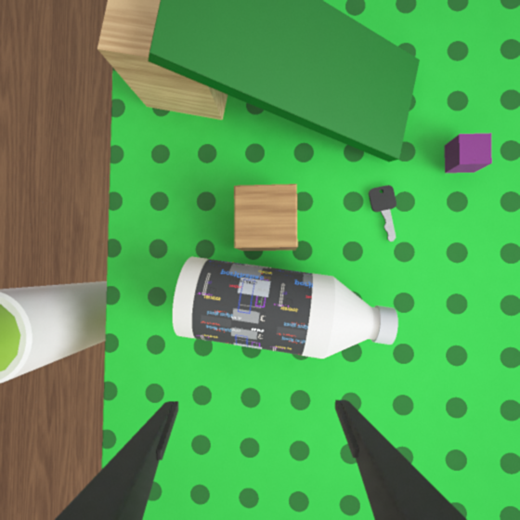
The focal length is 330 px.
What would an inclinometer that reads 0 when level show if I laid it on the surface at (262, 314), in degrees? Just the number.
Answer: 2
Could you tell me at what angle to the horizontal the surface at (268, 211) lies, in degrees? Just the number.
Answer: 0
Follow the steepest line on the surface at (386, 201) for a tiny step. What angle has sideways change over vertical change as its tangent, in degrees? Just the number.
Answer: 90
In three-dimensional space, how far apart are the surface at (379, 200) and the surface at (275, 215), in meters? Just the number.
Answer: 0.107
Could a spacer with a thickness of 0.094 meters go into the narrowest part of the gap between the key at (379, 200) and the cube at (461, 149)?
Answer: No.
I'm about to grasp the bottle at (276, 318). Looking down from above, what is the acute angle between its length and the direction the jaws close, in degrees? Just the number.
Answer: 8
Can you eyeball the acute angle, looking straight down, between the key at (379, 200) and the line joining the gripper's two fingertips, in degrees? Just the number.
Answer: 79
